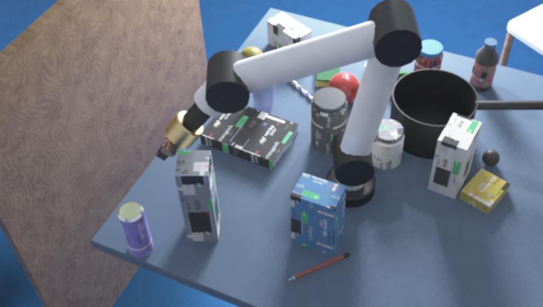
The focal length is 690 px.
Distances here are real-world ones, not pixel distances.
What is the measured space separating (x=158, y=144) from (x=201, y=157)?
0.898 meters

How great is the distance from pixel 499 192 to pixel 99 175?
1.092 metres

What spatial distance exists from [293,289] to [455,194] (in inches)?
17.10

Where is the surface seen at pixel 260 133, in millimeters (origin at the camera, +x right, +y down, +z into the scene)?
(-26, -48, 1682)

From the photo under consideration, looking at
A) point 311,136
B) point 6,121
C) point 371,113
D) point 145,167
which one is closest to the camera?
point 371,113

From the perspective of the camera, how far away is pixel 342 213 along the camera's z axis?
1439 mm

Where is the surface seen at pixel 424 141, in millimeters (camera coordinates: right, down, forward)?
(356, -28, 1610)

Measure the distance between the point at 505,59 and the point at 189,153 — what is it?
163.2cm

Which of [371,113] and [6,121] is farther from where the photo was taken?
[6,121]

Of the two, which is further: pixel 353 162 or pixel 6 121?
pixel 6 121

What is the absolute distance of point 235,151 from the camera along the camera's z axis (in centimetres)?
166.5

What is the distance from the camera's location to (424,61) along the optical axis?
5.830 feet

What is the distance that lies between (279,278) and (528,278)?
1.682ft

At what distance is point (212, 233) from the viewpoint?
1489 millimetres

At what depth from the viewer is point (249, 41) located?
1979mm

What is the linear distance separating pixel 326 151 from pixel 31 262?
82.2 cm

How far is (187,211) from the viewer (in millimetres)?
1432

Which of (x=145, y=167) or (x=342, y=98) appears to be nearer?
(x=342, y=98)

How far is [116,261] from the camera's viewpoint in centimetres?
222.6

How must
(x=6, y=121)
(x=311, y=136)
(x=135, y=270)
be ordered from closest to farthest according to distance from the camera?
1. (x=6, y=121)
2. (x=311, y=136)
3. (x=135, y=270)

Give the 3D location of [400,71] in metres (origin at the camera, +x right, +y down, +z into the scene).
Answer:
(0.342, -0.217, 1.830)

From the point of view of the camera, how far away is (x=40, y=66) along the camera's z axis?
1599 millimetres

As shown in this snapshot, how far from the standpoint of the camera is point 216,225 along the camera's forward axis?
4.813 feet
